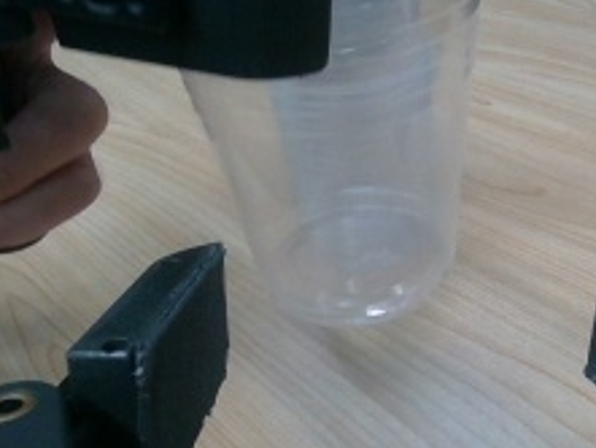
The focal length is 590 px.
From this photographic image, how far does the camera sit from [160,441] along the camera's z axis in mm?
77

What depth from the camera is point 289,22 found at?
0.079 metres

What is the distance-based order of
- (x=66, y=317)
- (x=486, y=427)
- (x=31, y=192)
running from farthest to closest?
(x=66, y=317), (x=486, y=427), (x=31, y=192)

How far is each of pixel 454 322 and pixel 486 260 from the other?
0.041 m

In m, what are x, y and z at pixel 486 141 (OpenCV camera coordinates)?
(0.111, -0.048, 0.339)

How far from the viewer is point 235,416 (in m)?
0.229

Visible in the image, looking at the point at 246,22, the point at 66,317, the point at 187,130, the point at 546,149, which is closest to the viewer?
the point at 246,22

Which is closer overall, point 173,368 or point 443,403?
point 173,368

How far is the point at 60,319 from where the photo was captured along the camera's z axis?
287 millimetres

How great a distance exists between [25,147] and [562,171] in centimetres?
25.9

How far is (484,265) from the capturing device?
266mm

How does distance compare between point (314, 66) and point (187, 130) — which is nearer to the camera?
point (314, 66)

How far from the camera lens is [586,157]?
1.028 feet

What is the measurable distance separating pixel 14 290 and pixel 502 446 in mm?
247

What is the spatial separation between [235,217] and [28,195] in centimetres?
16.0

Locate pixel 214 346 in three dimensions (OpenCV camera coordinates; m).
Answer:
(-0.014, 0.020, 0.098)

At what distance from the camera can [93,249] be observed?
12.79 inches

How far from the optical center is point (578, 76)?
0.378m

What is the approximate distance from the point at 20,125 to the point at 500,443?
18.3 cm

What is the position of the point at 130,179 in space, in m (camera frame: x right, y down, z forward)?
(-0.101, -0.027, 0.371)

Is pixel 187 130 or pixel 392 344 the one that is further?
pixel 187 130

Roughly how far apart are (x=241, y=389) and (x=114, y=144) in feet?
0.751

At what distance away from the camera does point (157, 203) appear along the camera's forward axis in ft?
1.136
